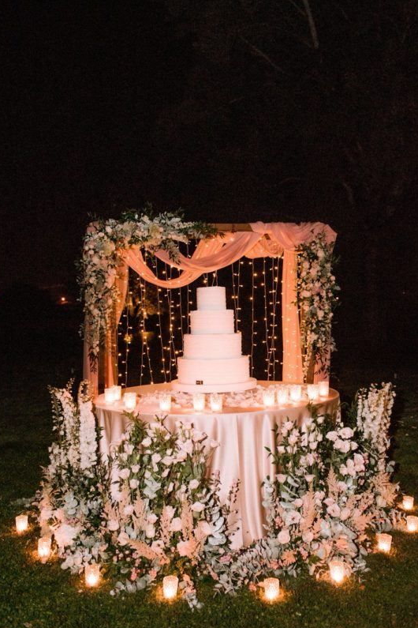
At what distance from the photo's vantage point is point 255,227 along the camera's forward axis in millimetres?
7039

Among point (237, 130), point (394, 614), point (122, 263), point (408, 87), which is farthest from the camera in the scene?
point (237, 130)

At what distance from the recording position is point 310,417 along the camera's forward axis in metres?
5.48

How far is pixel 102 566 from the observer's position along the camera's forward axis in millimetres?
4549

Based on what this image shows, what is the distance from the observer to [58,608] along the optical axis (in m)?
4.18

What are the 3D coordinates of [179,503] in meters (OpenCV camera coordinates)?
(-0.21, 1.36, 4.41)

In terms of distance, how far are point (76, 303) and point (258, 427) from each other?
898 inches

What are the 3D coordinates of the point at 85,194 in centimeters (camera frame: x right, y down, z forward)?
(-391, -377, 1965)

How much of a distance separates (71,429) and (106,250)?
2.00 metres

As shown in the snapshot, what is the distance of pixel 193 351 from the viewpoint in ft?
20.7

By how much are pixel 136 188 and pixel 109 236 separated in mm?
12977

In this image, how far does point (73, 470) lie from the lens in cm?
502

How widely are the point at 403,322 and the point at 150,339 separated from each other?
11.9 m

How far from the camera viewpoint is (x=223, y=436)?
5.03 metres

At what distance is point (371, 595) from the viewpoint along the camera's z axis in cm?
426

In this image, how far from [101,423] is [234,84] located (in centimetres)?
1460

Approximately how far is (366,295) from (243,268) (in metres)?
4.10

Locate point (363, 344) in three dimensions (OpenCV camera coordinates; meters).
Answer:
(5.17, 1.03, 20.47)

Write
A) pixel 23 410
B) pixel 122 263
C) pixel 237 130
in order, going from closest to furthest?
1. pixel 122 263
2. pixel 23 410
3. pixel 237 130

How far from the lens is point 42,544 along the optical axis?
4927mm

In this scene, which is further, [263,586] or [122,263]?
[122,263]

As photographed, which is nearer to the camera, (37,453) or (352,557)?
(352,557)

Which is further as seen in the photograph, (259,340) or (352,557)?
(259,340)
